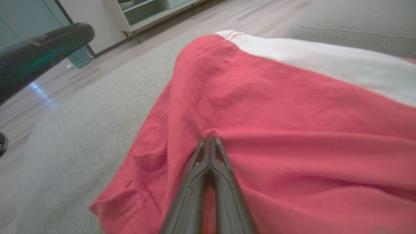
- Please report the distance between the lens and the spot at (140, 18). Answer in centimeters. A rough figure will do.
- Close to 180 cm.
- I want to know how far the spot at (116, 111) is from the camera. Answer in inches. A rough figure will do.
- About 10 in from the camera.
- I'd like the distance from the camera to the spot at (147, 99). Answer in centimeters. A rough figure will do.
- 24 cm from the camera.
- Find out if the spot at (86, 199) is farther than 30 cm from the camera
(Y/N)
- N
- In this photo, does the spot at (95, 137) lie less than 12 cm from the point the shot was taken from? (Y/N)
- N
